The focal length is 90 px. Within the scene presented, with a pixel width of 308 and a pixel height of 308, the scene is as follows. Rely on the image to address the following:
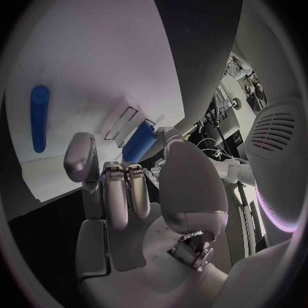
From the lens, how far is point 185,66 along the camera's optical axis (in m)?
0.098

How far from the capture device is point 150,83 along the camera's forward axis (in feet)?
0.312

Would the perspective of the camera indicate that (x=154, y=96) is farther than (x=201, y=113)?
No

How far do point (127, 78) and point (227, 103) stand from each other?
5.524ft

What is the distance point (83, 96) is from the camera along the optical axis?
0.188ft

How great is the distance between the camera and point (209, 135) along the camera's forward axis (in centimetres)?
133.9

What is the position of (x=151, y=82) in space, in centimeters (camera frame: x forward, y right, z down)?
(9.4, -0.3, -7.0)

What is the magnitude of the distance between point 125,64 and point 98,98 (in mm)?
36

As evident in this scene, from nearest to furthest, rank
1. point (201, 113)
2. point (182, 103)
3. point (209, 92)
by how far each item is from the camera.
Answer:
point (182, 103) < point (209, 92) < point (201, 113)

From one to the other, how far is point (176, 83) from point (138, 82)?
2.67 inches

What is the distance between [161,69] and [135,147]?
8.9 cm

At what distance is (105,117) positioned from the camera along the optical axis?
0.098 m

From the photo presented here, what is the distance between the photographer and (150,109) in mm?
143

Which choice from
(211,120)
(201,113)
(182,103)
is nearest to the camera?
(182,103)

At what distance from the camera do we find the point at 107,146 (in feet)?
0.523

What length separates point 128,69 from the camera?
0.065m

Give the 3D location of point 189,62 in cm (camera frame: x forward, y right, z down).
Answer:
(9.3, 5.0, -10.2)

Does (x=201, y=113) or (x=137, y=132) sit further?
(x=201, y=113)

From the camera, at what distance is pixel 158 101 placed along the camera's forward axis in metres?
0.139

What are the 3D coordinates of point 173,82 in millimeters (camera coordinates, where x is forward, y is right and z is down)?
(116, 30, -86)

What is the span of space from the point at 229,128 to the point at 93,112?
66.14 inches

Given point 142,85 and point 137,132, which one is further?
point 137,132
